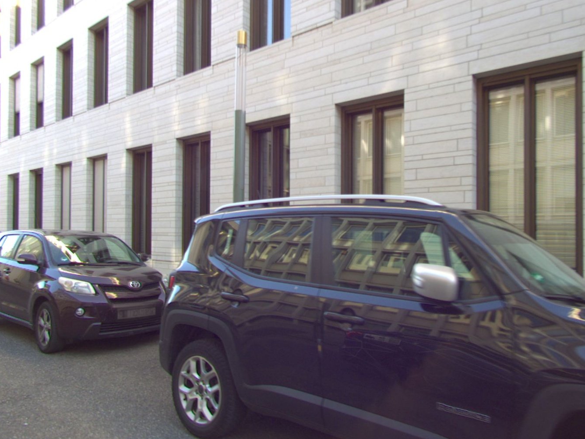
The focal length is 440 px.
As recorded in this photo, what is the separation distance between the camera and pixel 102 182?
13.7 meters

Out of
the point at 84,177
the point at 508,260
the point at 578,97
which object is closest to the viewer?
the point at 508,260

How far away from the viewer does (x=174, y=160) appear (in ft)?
35.8

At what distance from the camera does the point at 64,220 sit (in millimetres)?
15481

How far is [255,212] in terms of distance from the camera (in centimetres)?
306

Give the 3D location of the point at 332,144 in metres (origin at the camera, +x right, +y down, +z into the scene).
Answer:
(0.72, -1.31, 7.85)

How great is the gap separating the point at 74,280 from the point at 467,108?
574 cm

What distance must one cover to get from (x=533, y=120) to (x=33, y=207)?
57.3ft

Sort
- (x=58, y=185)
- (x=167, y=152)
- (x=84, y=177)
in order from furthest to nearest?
1. (x=58, y=185)
2. (x=84, y=177)
3. (x=167, y=152)

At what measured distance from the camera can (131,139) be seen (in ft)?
40.1

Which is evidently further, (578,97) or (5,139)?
(5,139)

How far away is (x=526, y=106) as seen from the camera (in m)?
6.24

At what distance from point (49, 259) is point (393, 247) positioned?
491 cm

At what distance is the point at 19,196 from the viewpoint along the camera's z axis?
1763 centimetres

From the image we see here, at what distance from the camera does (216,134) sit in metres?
9.86

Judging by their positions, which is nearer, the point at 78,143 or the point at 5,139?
the point at 78,143

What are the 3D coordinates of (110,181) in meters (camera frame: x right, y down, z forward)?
(-5.41, -1.11, 12.93)

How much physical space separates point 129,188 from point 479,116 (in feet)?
31.4

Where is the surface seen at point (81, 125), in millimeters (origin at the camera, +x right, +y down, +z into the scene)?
(-6853, -2975, 14173)

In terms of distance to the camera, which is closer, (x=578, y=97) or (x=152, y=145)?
(x=578, y=97)

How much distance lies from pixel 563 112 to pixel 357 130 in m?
3.29

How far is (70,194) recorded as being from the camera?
1515 cm

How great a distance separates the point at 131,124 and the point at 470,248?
464 inches
